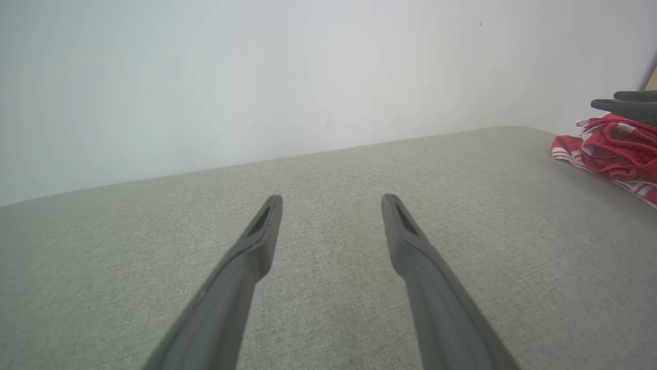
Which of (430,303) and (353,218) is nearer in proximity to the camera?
(430,303)

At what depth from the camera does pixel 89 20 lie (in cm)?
35.9

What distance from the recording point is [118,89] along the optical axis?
16.41 inches

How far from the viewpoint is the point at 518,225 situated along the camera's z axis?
0.795ft

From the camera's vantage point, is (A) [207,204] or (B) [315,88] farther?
(B) [315,88]

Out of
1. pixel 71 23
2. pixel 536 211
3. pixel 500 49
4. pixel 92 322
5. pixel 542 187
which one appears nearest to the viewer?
pixel 92 322

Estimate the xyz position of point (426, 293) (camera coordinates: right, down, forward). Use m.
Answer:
(0.028, 0.028, 0.070)

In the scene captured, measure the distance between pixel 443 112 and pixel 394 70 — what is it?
0.19 meters

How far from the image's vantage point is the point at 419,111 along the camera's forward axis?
62.2 centimetres

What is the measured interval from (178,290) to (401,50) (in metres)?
0.59

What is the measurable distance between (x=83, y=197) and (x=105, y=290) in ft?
0.67

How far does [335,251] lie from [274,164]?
197 mm

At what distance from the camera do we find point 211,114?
483mm

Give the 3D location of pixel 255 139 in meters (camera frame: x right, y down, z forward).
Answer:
(-0.159, -0.121, 0.533)

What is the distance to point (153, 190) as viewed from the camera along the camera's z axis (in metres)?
0.31

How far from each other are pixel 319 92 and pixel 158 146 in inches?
13.50

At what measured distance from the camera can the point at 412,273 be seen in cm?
7.8

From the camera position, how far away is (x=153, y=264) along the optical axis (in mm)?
208

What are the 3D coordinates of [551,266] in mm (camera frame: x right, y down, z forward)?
(191, 61, 205)

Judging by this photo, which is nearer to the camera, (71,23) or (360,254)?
(360,254)

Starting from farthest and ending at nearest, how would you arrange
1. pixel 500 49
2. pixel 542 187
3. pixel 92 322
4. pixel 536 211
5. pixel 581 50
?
pixel 581 50 → pixel 500 49 → pixel 542 187 → pixel 536 211 → pixel 92 322

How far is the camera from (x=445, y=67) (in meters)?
0.58

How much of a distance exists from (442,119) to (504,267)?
547 millimetres
